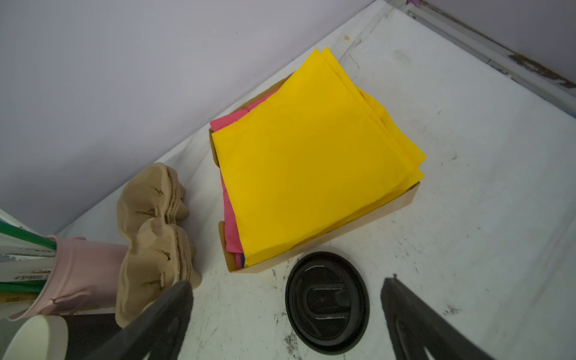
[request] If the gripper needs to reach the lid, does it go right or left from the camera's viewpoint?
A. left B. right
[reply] B
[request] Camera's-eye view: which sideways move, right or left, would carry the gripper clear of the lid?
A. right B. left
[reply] B
